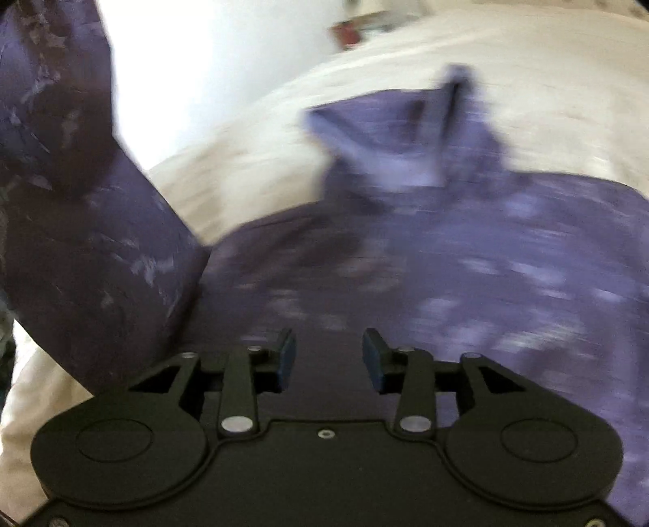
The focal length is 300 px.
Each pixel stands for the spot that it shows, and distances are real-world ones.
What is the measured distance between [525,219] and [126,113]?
4.982ft

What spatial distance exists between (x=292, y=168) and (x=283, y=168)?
1.9cm

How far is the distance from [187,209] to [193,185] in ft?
0.260

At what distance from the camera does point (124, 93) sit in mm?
955

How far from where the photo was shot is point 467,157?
24.4cm

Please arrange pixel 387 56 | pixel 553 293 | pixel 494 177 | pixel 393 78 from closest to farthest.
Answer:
pixel 553 293
pixel 494 177
pixel 393 78
pixel 387 56

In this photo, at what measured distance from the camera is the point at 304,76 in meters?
0.748

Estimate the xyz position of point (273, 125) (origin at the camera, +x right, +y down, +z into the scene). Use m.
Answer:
(-0.109, -0.284, 0.535)

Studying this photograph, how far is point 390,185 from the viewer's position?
10.96 inches

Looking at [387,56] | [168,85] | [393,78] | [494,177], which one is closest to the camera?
[494,177]

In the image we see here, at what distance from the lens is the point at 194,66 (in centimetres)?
106.0

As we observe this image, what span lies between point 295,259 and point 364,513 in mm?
232

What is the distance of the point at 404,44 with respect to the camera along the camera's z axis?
662 millimetres

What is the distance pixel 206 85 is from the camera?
1139mm

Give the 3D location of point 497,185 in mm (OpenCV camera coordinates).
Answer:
(142, -72, 221)

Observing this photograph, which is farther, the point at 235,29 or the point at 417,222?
the point at 235,29

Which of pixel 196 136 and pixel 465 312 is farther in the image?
pixel 196 136

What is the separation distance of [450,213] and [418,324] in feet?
0.338

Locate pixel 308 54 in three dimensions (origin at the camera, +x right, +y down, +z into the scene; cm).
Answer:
(-11.1, -113.5, 129.0)

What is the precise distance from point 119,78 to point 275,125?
1094 millimetres

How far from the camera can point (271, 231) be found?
0.297 metres

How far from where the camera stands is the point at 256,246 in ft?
0.947

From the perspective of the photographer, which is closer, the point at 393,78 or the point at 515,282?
the point at 515,282
